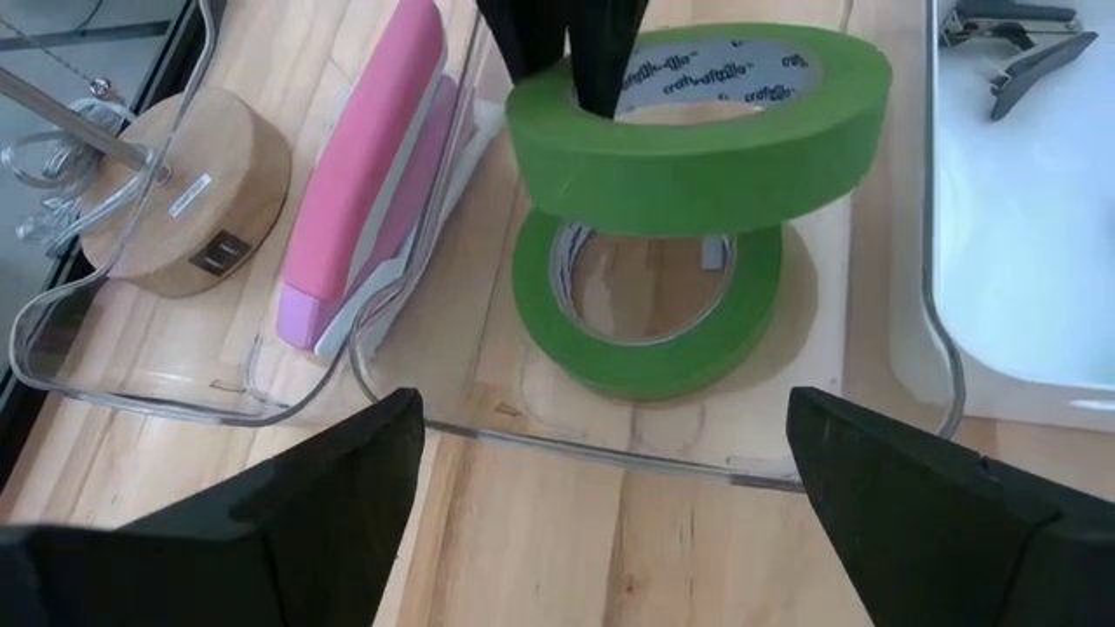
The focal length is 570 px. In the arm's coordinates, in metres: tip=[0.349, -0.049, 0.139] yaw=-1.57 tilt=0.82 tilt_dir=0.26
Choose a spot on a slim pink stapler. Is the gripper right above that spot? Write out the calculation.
Slim pink stapler: at (358, 175)
Spot straight below the gripper: (677, 503)
Error right in the image ≈ -0.126 m
Error up in the image ≈ 0.139 m
Image right, in the arm's axes = (cos(yaw), sin(yaw)) = (cos(-1.57), sin(-1.57)) = (0.001, -1.000)
Image up, in the arm's axes = (-sin(yaw), cos(yaw)) = (1.000, 0.001)
Move = error right × image right + error up × image up = -0.126 × (0.001, -1.000) + 0.139 × (1.000, 0.001) = (0.139, 0.126) m
New position = tip + move = (0.349, -0.049) + (0.139, 0.126) = (0.488, 0.077) m
Length of the move = √(0.139² + 0.126²) = 0.188 m
Lined up (within 0.02 m)? 0.188 ≥ 0.02, so no
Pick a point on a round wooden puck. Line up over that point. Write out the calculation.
Round wooden puck: at (175, 201)
Spot straight below the gripper: (677, 503)
Error right in the image ≈ -0.294 m
Error up in the image ≈ 0.187 m
Image right, in the arm's axes = (cos(yaw), sin(yaw)) = (cos(-1.57), sin(-1.57)) = (0.001, -1.000)
Image up, in the arm's axes = (-sin(yaw), cos(yaw)) = (1.000, 0.001)
Move = error right × image right + error up × image up = -0.294 × (0.001, -1.000) + 0.187 × (1.000, 0.001) = (0.187, 0.294) m
New position = tip + move = (0.349, -0.049) + (0.187, 0.294) = (0.536, 0.245) m
Length of the move = √(0.187² + 0.294²) = 0.348 m
Lined up before the move (within 0.02 m)? 0.348 ≥ 0.02, so no
